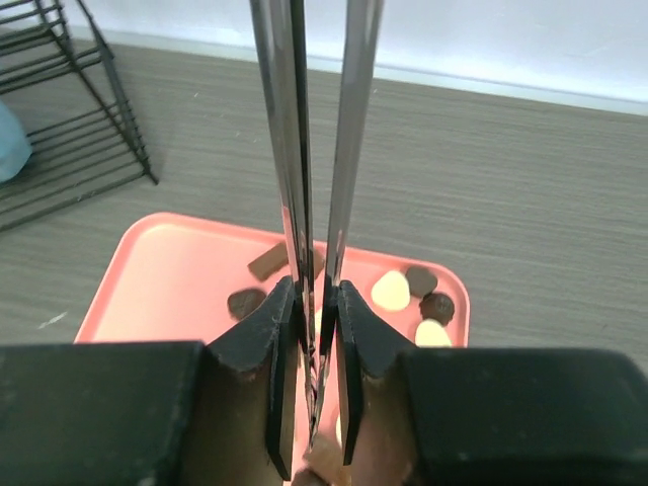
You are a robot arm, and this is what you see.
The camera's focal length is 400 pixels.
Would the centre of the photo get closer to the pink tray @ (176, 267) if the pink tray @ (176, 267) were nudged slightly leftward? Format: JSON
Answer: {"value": "no"}
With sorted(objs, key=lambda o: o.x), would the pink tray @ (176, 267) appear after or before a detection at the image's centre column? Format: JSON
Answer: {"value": "before"}
